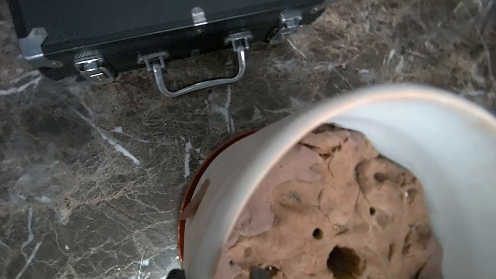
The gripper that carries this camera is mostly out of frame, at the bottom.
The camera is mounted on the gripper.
[request] How far forward of the tool tip is the black case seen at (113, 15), along the tool axis?
1) 10.3 centimeters
2) 4.3 centimeters
3) 6.6 centimeters
4) 15.9 centimeters
[reply] 4
[request] What translation of the gripper, in its own frame, lands the fingertips on the metal handle?
1) right 2.4 centimeters, down 8.3 centimeters, forward 20.9 centimeters
2) left 2.4 centimeters, down 8.3 centimeters, forward 20.9 centimeters
3) right 2.4 centimeters, up 8.3 centimeters, forward 20.9 centimeters
4) left 2.4 centimeters, up 8.3 centimeters, forward 20.9 centimeters
[reply] 3
[request] what's the side-to-side gap from the fingers to the black case
1) left 9.1 centimeters
2) right 9.1 centimeters
[reply] 1
[request] Compute the up-down displacement of the black case from the gripper's pointing axis in the end effector's frame.
1) down 10.2 centimeters
2) up 10.2 centimeters
[reply] 2
